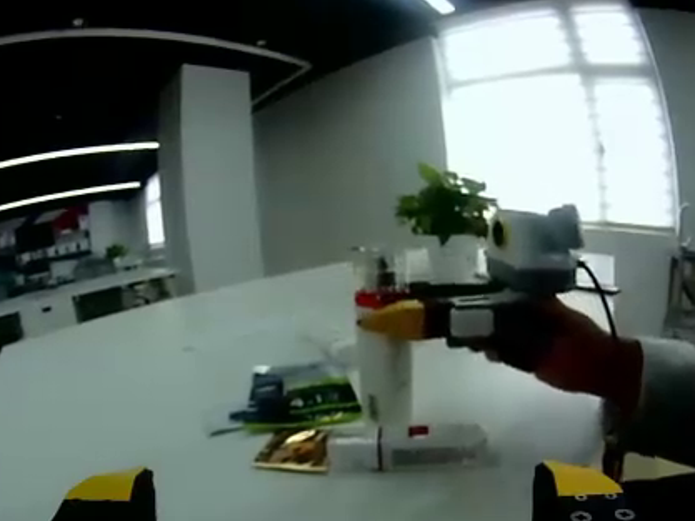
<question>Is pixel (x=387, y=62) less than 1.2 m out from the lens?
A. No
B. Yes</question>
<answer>A</answer>
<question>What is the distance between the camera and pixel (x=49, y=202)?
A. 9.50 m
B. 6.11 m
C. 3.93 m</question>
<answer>C</answer>
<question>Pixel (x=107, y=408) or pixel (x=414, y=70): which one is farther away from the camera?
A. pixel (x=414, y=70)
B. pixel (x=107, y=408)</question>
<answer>A</answer>
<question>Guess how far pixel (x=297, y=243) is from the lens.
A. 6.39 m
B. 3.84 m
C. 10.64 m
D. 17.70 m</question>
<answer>B</answer>
